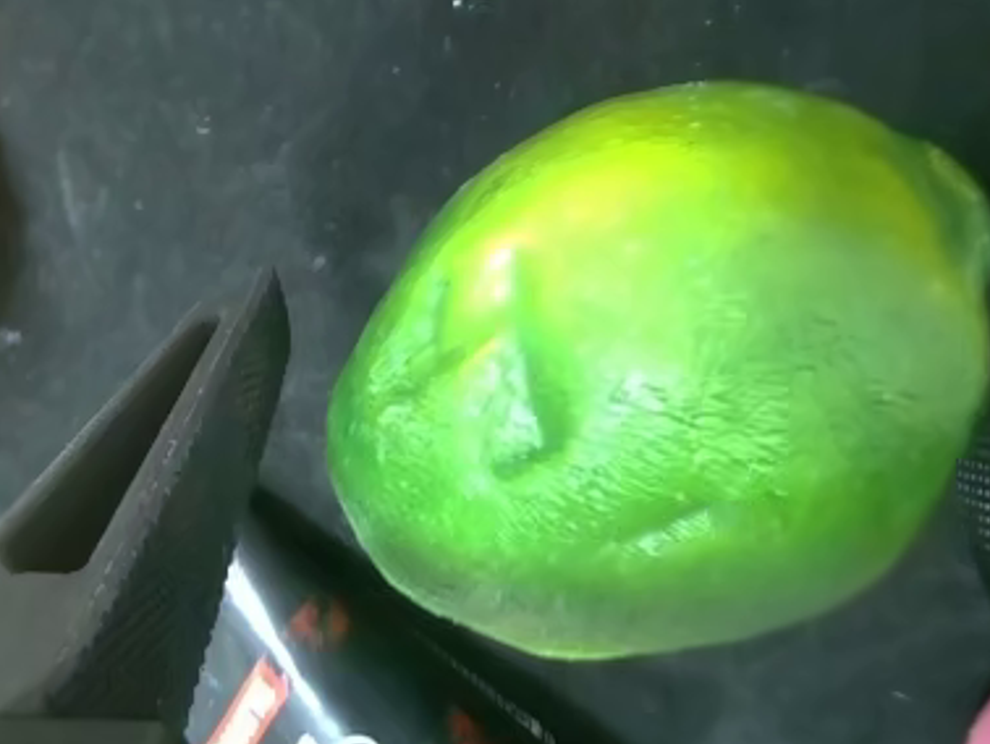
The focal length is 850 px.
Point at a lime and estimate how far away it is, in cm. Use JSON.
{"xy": [669, 370], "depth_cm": 7.5}
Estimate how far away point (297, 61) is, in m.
0.122
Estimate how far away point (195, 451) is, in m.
0.093
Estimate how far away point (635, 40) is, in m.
0.116
